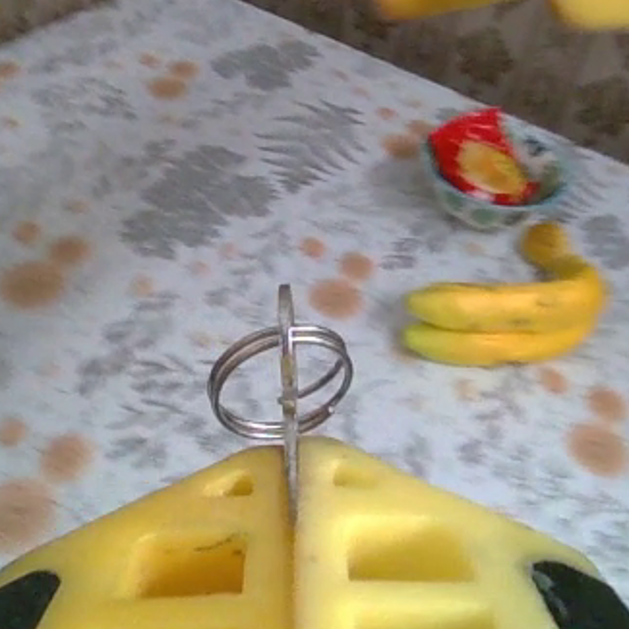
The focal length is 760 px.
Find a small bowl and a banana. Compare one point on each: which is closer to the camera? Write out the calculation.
Small bowl: at (490, 211), depth ≈ 60.8 cm
Banana: at (506, 316), depth ≈ 49.8 cm
Compare the depths: 49.8 < 60.8
Closer to the camera: banana
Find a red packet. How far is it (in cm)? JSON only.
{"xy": [484, 155], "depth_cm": 64.6}
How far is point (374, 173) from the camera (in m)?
0.687
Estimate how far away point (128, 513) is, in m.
0.074
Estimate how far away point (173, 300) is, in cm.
54.4
